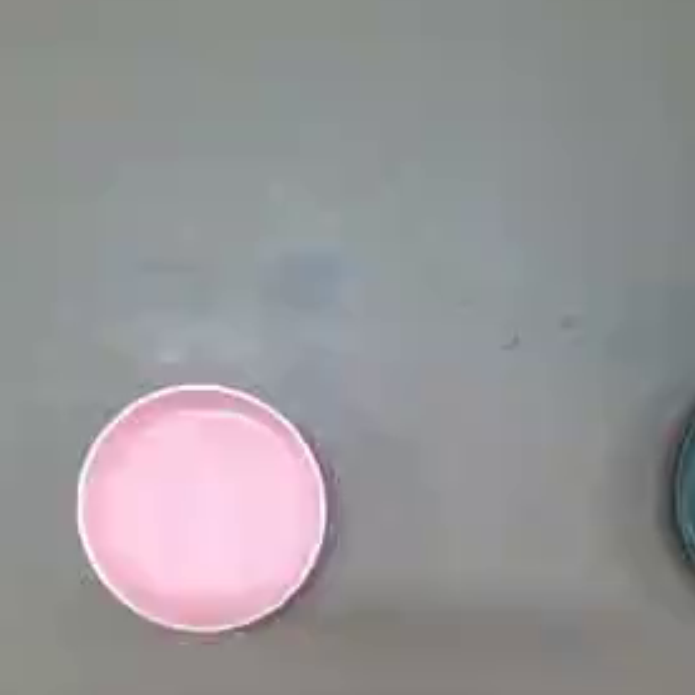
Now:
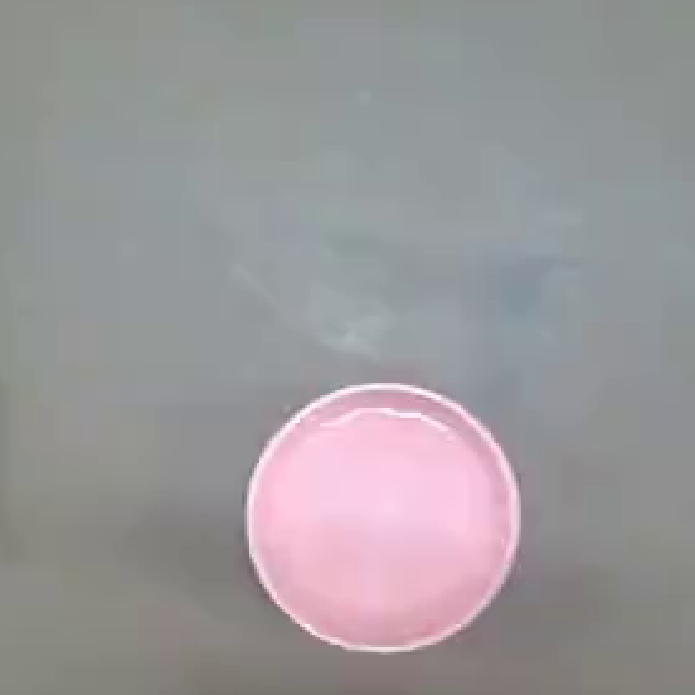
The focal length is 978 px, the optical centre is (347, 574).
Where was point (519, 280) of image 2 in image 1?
[304, 280]
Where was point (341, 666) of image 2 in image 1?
[196, 654]
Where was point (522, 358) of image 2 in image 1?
[318, 350]
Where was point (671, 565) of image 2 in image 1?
[485, 521]
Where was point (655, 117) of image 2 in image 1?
[403, 118]
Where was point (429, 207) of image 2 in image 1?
[212, 225]
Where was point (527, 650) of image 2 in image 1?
[366, 618]
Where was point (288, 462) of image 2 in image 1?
[110, 469]
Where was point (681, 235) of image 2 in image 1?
[443, 220]
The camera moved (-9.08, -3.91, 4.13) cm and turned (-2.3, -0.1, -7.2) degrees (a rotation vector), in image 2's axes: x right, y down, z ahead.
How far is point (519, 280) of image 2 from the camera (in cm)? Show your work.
Match in image 1: (304, 280)
Lens distortion: small
Without the rotation = (304, 280) rotated by (2.3, 0.1, 7.2) degrees = (345, 234)
Shift in x = 345 - 519 = -174 px
Pixels from centre = 345 - 347 = -2 px
Depth = (focal length × move right - pixels from centre × move ahead) / shift = (978 × (-9.08) - (-2) × 4.13) / (-174) = (-8880.24 - (-8.26)) / (-174) = -8871.98 / (-174) = 51.0 cm
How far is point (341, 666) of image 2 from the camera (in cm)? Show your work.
Match in image 1: (196, 654)
Lens distortion: small
Without the rotation = (196, 654) rotated by (2.3, 0.1, 7.2) degrees = (192, 595)
Shift in x = 192 - 341 = -149 px
Pixels from centre = 192 - 347 = -155 px
Depth = (focal length × move right - pixels from centre × move ahead) / shift = (978 × (-9.08) - (-155) × 4.13) / (-149) = (-8880.24 - (-640.15)) / (-149) = -8240.09 / (-149) = 55.3 cm
